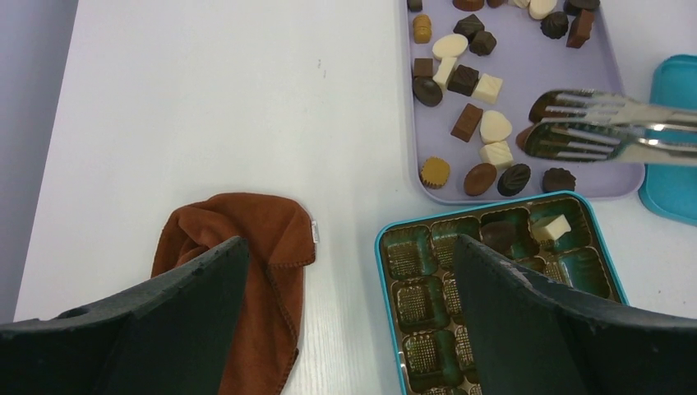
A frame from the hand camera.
(1) In this picture, how far from the camera is point (368, 351) (centimetres)? Tell me briefly.
Solution: In this image, the depth of point (368, 351) is roughly 32cm.
(2) the depth at point (221, 138) (centimetres)? Answer in a sentence.
Solution: The distance between the camera and point (221, 138) comes out to 40cm.
(3) Estimate how far from the lens point (94, 110) is. Answer in centimetres. Answer in a sentence.
Solution: From the look of it, point (94, 110) is 43cm from the camera.
(4) Depth to point (570, 102), please. Answer in centimetres. Answer in a sentence.
Solution: Seen from the camera, point (570, 102) lies at a depth of 23cm.
(5) If you stretched a string from point (569, 372) straight to point (368, 351), how long would it be (centimetres)? Tell me briefly.
Solution: The distance of point (569, 372) from point (368, 351) is about 28cm.
(6) Check whether the distance from the camera to point (211, 106) is below 20cm. (yes/no)
Solution: no
